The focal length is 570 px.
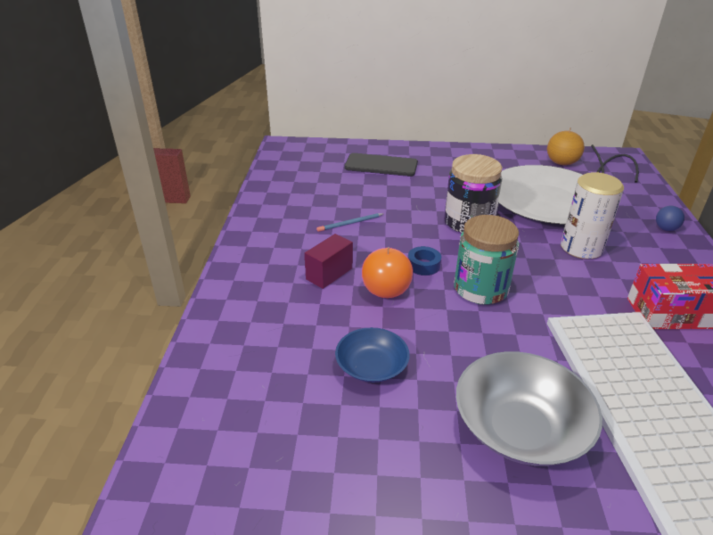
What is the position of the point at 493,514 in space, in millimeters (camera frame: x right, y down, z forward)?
(133, 241, 557)

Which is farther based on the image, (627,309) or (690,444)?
(627,309)

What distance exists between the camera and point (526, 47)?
123.9 centimetres

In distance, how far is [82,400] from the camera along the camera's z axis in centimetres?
186.4

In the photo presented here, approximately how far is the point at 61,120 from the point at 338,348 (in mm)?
2743

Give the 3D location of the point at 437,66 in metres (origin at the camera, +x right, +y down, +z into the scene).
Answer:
(0.180, -0.448, 1.274)

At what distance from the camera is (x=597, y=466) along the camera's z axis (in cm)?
60.1

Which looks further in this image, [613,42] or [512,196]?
[613,42]

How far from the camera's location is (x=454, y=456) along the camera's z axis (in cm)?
60.9

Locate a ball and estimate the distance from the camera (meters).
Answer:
(670, 218), 0.943 meters

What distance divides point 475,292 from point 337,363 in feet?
0.729

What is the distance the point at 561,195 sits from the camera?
105.7cm

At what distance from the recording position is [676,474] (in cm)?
57.5

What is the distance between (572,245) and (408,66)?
60.6cm

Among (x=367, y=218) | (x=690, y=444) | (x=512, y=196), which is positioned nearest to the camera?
(x=690, y=444)

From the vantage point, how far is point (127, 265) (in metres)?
2.461

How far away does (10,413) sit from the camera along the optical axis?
1821 mm

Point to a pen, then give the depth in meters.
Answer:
[348, 222], 0.973 meters

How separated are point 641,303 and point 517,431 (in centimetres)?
29.3
